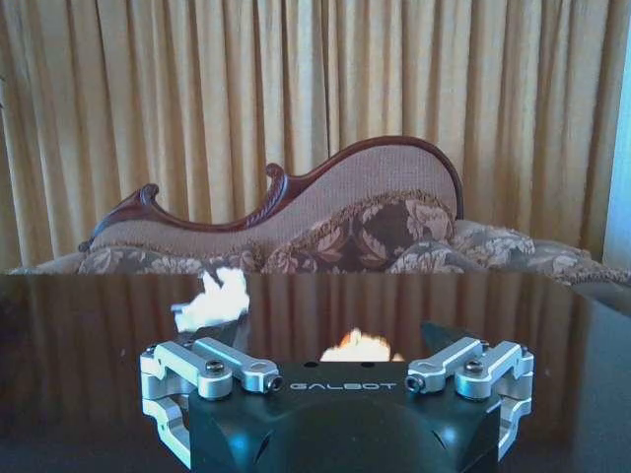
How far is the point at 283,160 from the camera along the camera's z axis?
2.14 meters

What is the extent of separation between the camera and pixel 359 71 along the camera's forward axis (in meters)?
2.13

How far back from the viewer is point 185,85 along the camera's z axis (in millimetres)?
2131

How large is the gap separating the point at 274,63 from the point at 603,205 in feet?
6.55

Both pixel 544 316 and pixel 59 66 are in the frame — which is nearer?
pixel 544 316

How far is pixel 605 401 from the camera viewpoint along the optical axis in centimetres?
23.8

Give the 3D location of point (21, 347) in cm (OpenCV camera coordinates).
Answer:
(-24.2, 9.1, 31.9)

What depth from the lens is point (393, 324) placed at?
35.3 cm

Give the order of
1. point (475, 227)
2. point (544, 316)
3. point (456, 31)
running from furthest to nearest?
point (456, 31) > point (475, 227) > point (544, 316)

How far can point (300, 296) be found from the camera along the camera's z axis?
1.399 feet

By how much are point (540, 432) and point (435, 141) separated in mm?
2138

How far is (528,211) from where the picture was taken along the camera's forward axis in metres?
2.12

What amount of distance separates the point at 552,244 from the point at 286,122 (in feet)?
4.90

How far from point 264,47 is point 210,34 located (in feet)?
1.00

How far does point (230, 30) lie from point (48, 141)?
48.27 inches

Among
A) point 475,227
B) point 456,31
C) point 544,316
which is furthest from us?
point 456,31

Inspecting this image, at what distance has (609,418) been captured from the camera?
223 mm

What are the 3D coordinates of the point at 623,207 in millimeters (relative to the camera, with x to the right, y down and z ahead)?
(1369, -137, 1674)

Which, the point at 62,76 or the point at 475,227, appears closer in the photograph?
the point at 475,227

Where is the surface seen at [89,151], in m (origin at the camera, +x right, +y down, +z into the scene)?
(-1.292, -0.510, 2.227)

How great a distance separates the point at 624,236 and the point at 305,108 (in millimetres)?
1617

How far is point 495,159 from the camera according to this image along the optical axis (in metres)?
2.15
